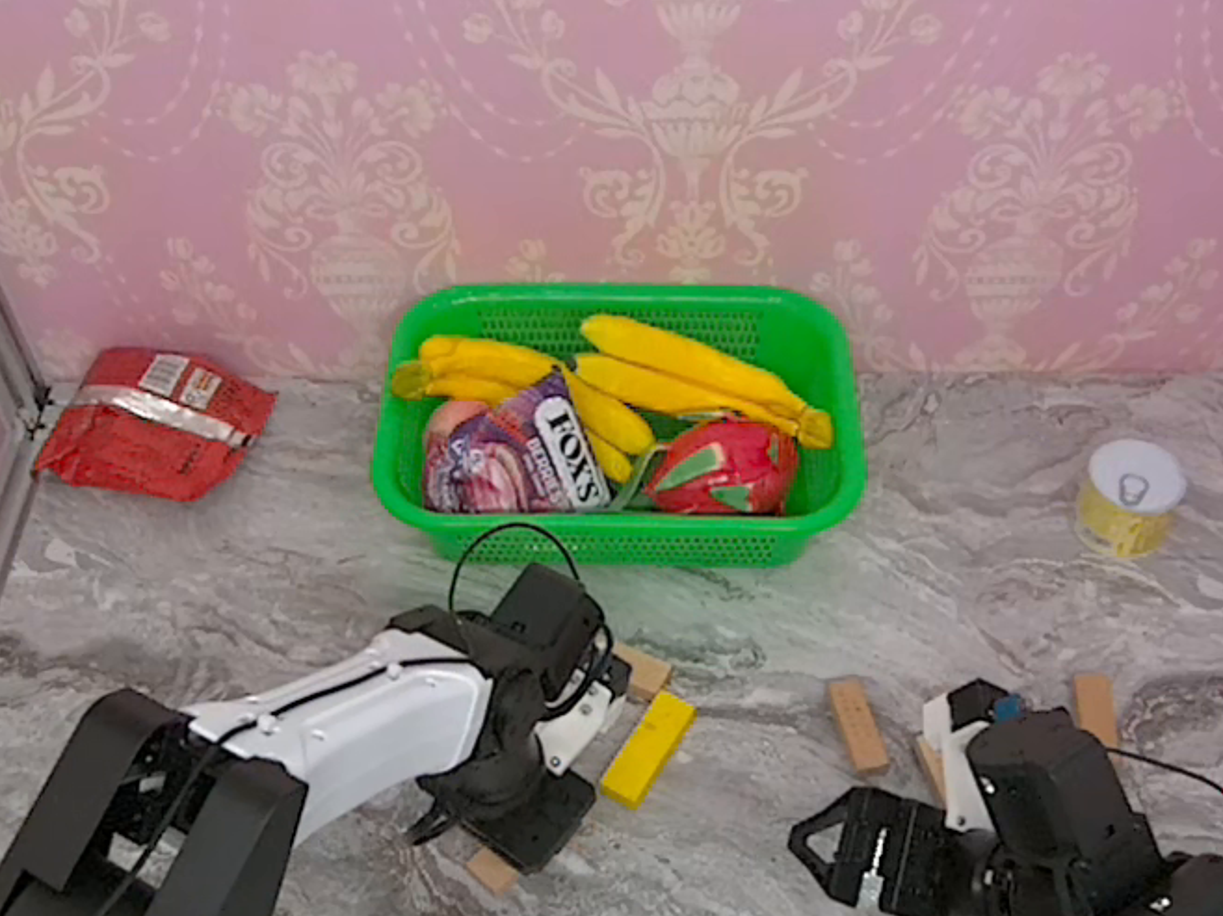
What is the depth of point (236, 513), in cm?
114.9
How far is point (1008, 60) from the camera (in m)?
1.007
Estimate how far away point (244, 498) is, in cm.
116.3
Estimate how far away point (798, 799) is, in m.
0.980
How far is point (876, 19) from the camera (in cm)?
98.8
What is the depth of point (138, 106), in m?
1.045
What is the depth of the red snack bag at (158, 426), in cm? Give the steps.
Edge pixels: (65, 408), (251, 445)
True size ≈ 15.9 cm
Apparent size = √((251 − 65)² + (445 − 408)²) = 190 px
Focal length ≈ 1380 px
Depth = focal length × true size ÷ apparent size = 1380 × 15.9 ÷ 190 = 115.5 cm
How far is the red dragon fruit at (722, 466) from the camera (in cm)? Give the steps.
Edge pixels: (644, 466), (800, 466)
True size ≈ 12.2 cm
Apparent size = 800 − 644 = 156 px
Depth = focal length × true size ÷ apparent size = 1380 × 12.2 ÷ 156 = 107.9 cm
